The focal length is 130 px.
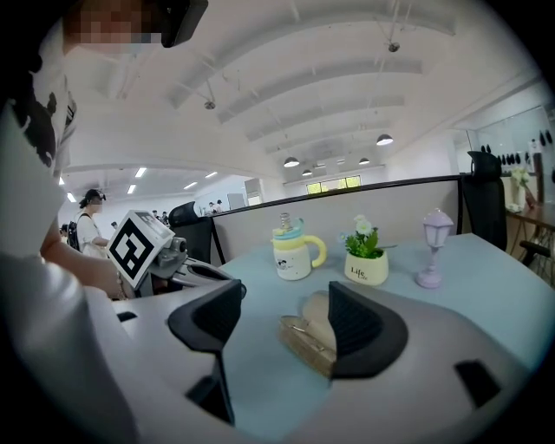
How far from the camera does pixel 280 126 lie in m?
3.63

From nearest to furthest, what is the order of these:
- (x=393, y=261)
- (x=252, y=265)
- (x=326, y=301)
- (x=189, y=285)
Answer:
1. (x=189, y=285)
2. (x=326, y=301)
3. (x=393, y=261)
4. (x=252, y=265)

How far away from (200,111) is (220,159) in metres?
1.38

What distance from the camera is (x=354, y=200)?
643 millimetres

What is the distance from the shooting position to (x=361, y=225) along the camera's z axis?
0.29 meters

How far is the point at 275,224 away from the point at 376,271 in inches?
24.69

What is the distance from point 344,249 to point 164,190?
632.9 centimetres

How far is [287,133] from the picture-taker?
3.94 metres

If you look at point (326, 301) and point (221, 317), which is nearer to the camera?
point (221, 317)

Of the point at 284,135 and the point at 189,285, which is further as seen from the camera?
the point at 284,135

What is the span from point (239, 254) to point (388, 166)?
6.33 metres

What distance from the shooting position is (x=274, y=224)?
0.83m

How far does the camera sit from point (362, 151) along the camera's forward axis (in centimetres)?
493.1

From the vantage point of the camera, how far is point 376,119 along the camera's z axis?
307.1cm

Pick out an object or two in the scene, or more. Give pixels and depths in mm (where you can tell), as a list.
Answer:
- case (307,340): 162 mm
- small lilac lamp (433,247)

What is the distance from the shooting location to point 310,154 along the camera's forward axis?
5348 mm

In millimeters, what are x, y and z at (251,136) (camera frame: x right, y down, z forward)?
(-1069, -2799, 3954)

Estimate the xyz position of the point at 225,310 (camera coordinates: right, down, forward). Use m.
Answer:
(-0.035, 0.055, 0.067)
